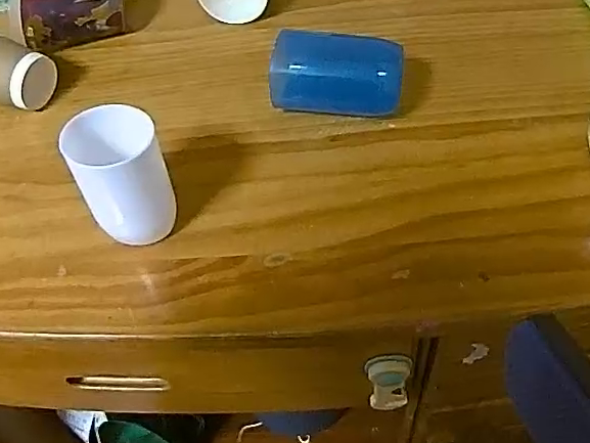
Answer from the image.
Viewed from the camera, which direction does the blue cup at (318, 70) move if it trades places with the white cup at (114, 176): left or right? left
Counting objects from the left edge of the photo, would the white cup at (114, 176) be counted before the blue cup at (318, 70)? yes
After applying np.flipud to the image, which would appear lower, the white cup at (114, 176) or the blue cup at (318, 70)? the blue cup
